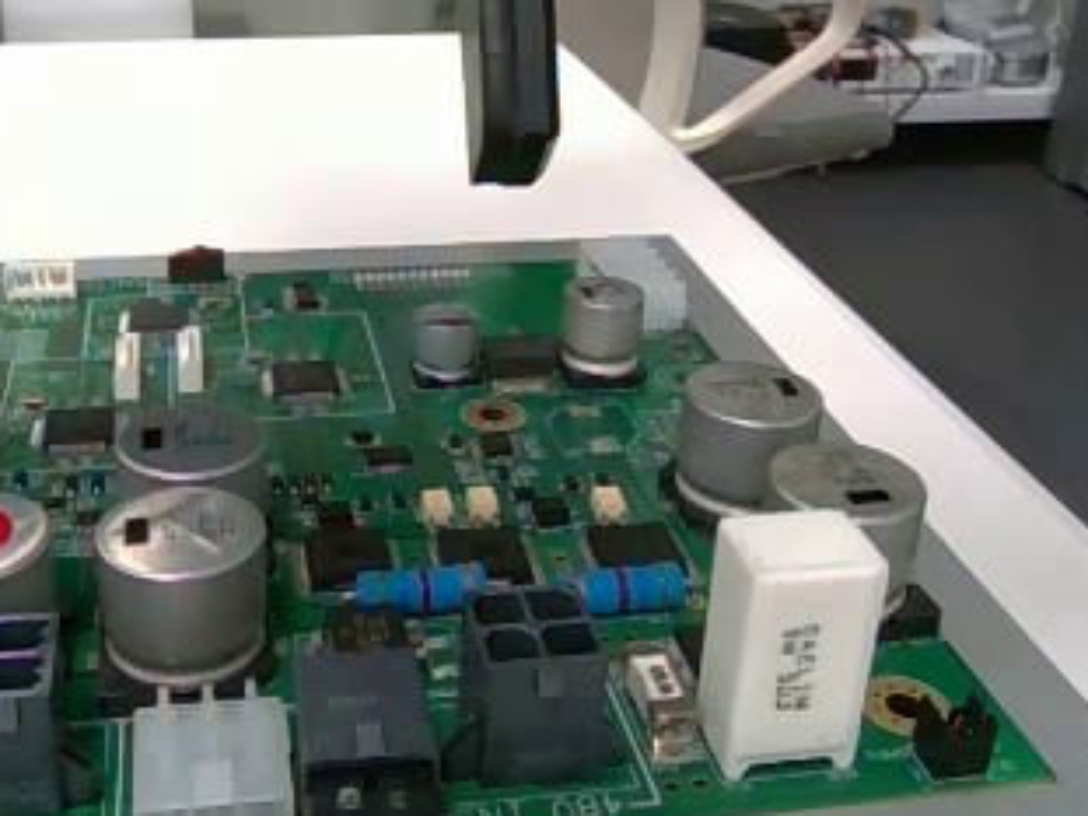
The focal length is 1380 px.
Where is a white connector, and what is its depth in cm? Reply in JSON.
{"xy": [204, 807], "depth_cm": 12.0}
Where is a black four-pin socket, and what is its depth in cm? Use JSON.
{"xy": [540, 684], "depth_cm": 12.8}
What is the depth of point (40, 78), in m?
0.960
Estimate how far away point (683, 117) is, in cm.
171.8
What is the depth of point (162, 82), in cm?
95.8
